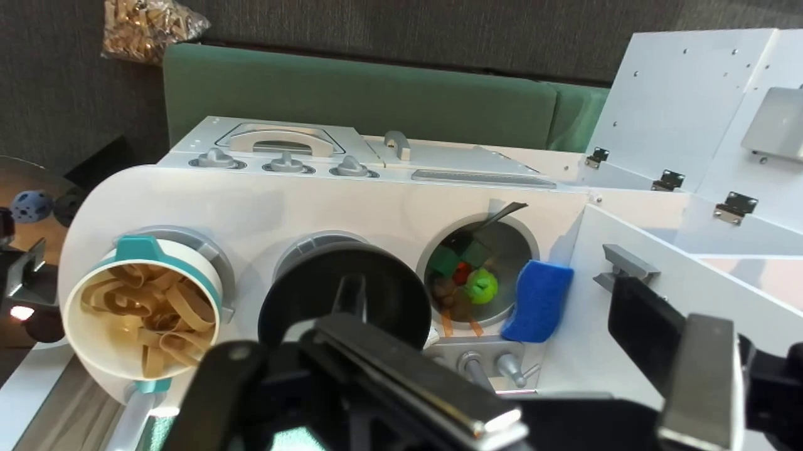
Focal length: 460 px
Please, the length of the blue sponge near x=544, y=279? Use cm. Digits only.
11.0

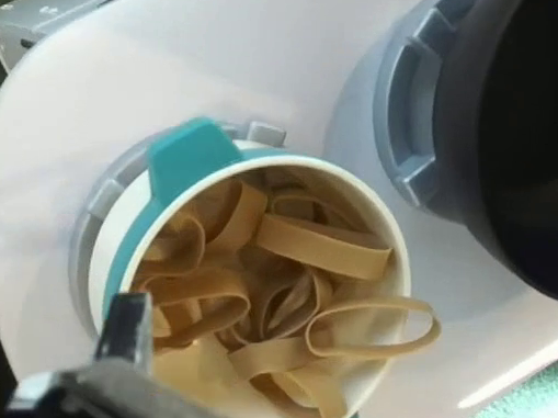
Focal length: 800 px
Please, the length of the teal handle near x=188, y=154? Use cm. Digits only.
3.1

